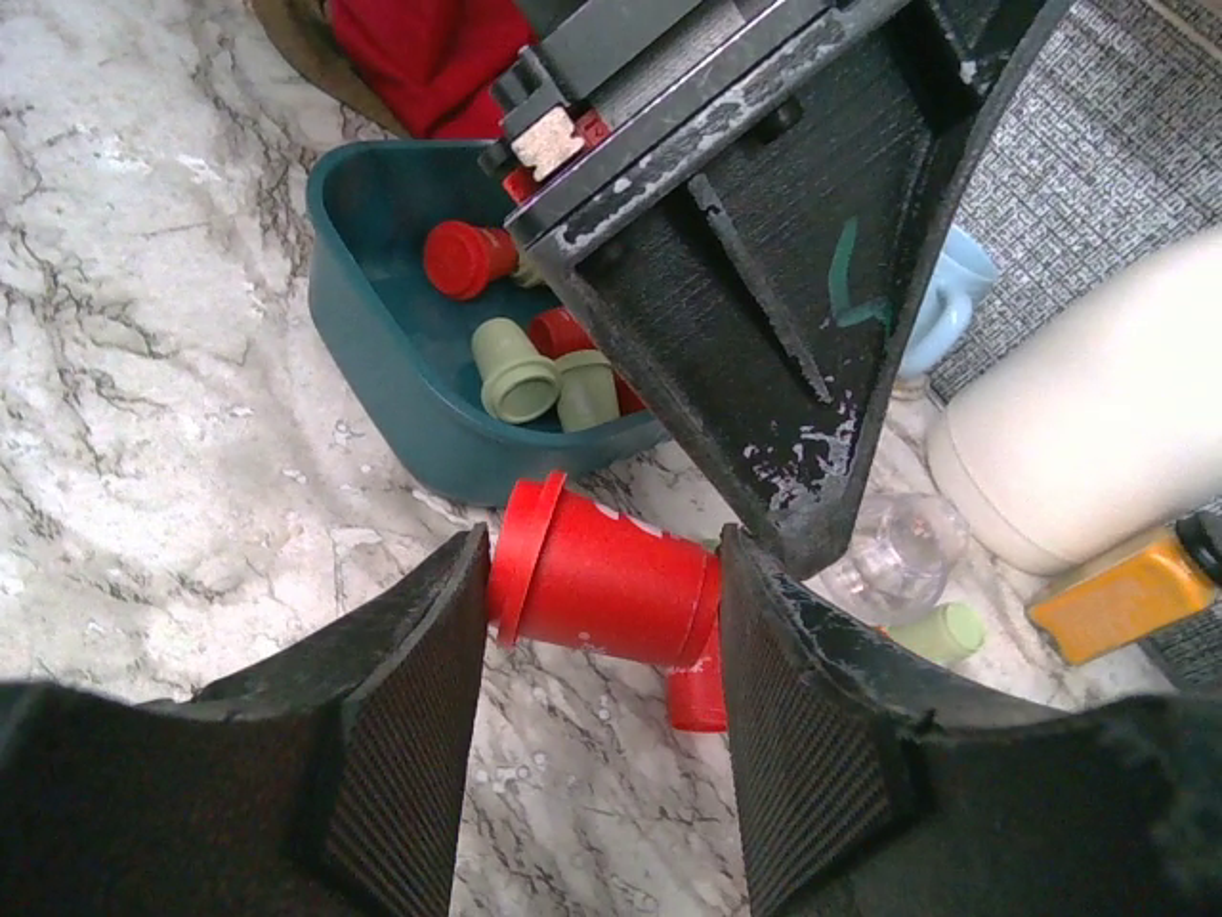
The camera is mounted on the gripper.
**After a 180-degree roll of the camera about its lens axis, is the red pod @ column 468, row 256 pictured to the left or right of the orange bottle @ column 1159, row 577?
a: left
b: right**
b

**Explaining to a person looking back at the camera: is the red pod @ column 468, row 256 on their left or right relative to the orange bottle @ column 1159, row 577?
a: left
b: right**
b

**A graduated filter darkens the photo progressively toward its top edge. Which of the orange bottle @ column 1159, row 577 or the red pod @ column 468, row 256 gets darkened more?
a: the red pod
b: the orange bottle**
a

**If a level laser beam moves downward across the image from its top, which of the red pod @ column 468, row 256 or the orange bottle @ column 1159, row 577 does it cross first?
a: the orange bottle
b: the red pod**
b

